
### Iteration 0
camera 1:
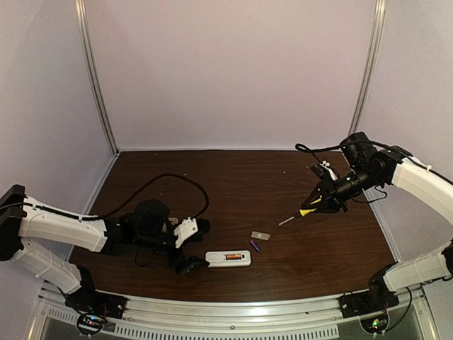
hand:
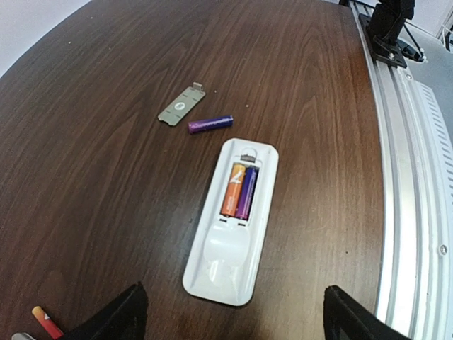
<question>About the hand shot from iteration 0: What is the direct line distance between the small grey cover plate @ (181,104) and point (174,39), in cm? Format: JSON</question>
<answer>{"estimate_cm": 15.9}</answer>
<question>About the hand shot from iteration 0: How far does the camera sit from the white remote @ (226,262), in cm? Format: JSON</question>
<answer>{"estimate_cm": 15.3}</answer>

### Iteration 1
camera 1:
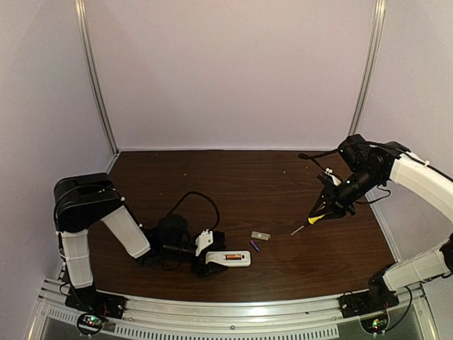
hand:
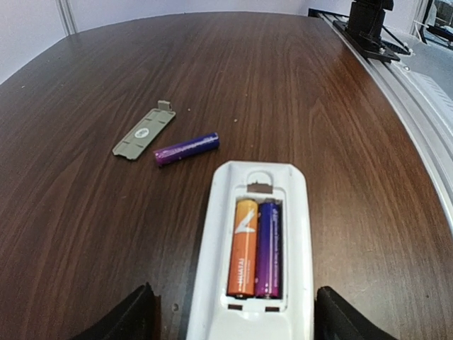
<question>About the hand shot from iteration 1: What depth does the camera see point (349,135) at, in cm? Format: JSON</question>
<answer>{"estimate_cm": 16.8}</answer>
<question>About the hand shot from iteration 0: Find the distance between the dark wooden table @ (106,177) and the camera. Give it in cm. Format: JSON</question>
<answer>{"estimate_cm": 20.5}</answer>
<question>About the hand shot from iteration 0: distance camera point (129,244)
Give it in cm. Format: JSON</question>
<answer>{"estimate_cm": 17.6}</answer>
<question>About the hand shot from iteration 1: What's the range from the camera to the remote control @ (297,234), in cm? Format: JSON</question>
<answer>{"estimate_cm": 9.8}</answer>
